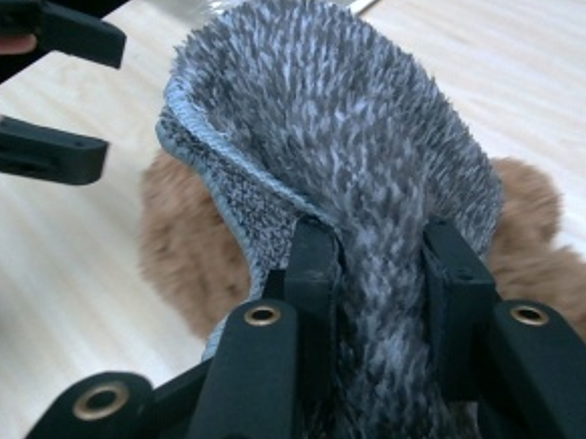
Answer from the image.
camera depth of the soft grey knit cloth at (x=351, y=127):
10.6 cm.
the point at (x=401, y=236) distance from lens:
9.1 cm.
depth to the point at (x=500, y=405):
6.7 cm.
estimated depth of the point at (x=315, y=17):
13.2 cm.
viewer distance to the point at (x=119, y=367):
27.4 cm.
the point at (x=37, y=160) vs the point at (x=405, y=260) closest:
The point at (x=405, y=260).
